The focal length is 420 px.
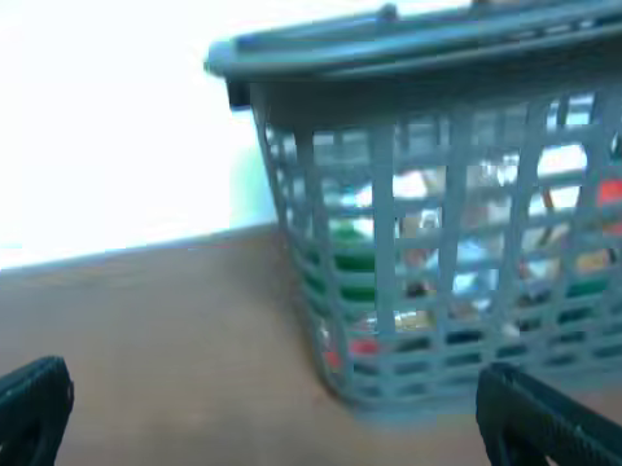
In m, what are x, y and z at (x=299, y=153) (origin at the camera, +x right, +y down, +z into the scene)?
(-0.006, -0.038, 0.202)

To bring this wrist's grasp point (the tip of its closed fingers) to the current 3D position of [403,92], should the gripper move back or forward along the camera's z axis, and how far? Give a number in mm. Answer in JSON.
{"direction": "forward", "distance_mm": 87}

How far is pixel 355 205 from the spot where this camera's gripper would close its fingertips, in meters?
0.132

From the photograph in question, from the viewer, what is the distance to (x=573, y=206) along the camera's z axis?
0.238m

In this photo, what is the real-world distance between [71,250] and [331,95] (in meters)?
0.593

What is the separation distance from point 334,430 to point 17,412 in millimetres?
297

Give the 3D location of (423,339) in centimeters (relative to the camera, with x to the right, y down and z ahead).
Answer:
(7.1, 6.9, 27.8)

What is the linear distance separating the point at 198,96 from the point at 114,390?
378 millimetres

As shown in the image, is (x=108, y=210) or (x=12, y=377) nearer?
(x=12, y=377)

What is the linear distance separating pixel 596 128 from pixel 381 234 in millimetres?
110

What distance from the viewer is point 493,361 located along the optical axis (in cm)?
30.0

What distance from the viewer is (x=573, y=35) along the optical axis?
0.170 m

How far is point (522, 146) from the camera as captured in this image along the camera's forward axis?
0.206 meters

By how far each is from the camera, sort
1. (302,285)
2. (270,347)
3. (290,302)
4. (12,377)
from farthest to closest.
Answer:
(290,302) > (270,347) > (302,285) > (12,377)

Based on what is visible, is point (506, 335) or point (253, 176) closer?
point (506, 335)

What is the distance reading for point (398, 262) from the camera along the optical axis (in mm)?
238

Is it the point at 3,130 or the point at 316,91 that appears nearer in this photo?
the point at 316,91

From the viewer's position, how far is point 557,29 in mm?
174

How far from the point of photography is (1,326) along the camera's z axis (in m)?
0.492

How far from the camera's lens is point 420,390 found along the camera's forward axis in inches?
12.04

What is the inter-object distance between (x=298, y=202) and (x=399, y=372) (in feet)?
0.470

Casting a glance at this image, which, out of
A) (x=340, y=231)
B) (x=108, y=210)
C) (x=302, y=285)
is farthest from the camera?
(x=108, y=210)

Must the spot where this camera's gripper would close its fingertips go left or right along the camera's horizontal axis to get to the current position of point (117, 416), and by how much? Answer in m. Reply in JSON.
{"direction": "left", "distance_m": 0.164}

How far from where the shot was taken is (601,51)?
0.610 feet

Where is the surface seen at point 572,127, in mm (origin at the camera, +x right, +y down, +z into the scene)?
(122, -50, 208)

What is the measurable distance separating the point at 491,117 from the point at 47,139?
56.6cm

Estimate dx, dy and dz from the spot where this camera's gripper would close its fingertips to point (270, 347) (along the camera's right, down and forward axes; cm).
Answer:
(-3.3, 8.2, 32.8)
